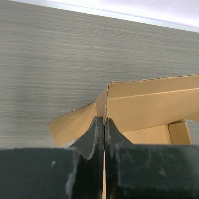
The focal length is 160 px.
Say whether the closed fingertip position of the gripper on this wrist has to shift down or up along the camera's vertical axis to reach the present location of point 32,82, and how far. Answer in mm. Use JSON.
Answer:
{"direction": "up", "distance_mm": 60}

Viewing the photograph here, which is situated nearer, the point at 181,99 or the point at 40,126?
the point at 181,99

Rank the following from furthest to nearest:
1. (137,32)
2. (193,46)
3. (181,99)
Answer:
(193,46) → (137,32) → (181,99)

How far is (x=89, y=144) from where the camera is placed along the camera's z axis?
0.275 ft

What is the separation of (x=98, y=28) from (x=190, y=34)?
335 mm

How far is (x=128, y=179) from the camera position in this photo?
1.19 inches

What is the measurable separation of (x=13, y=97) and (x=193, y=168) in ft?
1.381

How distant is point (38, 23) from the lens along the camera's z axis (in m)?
0.450

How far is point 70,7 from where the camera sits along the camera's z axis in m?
0.486

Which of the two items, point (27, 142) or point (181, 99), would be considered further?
point (27, 142)

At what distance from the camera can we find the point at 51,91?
0.411 m

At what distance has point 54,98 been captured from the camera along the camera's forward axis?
1.338 ft

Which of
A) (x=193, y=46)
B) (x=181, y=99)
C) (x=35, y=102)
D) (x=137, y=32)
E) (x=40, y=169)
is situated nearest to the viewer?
(x=40, y=169)

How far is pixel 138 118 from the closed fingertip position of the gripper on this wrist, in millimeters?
170

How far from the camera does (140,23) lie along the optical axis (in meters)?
0.524

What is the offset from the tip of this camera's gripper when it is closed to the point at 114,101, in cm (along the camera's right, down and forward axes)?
(1.4, -1.6, 4.1)

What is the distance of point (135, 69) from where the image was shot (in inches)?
18.74

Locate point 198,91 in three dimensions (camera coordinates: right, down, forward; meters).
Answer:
(0.139, -0.011, 0.221)

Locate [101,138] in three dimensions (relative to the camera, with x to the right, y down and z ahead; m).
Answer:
(0.001, 0.022, 0.093)

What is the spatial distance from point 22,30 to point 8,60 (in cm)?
9.3

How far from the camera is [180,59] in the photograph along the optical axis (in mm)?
521

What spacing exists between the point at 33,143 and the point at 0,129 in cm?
7.6

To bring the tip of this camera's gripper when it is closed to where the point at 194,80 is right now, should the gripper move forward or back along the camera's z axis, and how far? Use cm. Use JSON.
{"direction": "forward", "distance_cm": 3.2}

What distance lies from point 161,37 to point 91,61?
25.7 cm

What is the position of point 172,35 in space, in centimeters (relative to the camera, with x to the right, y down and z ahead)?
(25.1, -21.8, 54.1)

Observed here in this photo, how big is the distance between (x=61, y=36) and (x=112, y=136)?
1.394 feet

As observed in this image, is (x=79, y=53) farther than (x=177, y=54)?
No
